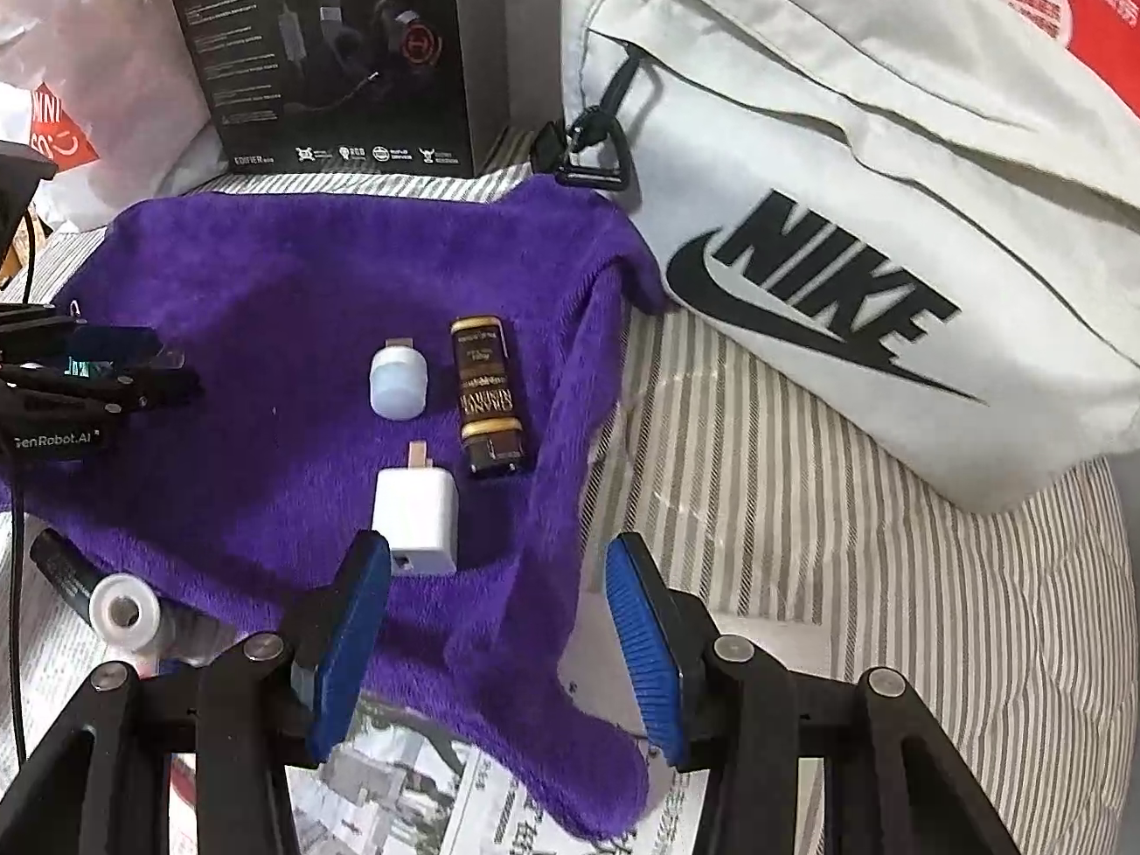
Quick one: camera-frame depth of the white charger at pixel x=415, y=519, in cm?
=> 16.7 cm
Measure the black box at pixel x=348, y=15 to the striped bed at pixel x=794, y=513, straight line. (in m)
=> 0.349 m
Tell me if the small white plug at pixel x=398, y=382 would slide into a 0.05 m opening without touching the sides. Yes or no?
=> yes
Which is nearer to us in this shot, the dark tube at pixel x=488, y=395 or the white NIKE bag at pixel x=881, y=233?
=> the white NIKE bag
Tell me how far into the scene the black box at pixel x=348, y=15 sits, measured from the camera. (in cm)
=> 24.8 cm
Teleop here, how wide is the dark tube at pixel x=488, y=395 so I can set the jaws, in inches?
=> 0.9 in
